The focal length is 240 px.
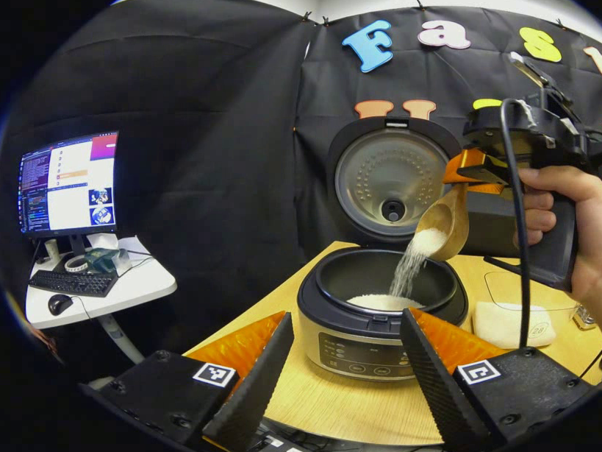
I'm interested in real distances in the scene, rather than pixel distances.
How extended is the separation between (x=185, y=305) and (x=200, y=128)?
77.5cm

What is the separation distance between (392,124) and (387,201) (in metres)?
0.14

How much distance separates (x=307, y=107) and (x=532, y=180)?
0.96 metres

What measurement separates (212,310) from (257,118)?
91.7 cm

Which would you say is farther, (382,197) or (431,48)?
(431,48)

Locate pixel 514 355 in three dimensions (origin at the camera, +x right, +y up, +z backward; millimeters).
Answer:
(79, -62, -48)

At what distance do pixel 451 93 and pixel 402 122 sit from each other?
1.986 ft

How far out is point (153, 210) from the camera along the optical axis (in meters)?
0.72

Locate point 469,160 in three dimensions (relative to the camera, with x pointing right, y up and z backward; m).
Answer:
(0.142, 0.065, -0.154)

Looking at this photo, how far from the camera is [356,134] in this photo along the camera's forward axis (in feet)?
1.01

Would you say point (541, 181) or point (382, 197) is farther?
point (382, 197)

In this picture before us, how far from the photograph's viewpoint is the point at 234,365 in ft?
0.27

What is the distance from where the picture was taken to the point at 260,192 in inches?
36.05

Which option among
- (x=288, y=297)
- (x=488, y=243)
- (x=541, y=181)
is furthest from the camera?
(x=488, y=243)

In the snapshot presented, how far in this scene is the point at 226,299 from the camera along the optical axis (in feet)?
3.08

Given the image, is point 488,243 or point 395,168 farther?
point 488,243

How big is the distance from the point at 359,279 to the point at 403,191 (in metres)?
0.18

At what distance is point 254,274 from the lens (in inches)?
38.39

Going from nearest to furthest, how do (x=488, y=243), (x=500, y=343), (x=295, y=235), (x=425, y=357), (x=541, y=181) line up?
(x=425, y=357)
(x=541, y=181)
(x=500, y=343)
(x=488, y=243)
(x=295, y=235)

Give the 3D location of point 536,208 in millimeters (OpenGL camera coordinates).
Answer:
(182, 13, -112)

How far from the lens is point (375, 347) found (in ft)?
0.63

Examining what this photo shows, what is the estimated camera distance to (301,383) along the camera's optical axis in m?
0.25

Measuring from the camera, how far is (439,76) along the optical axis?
575 mm
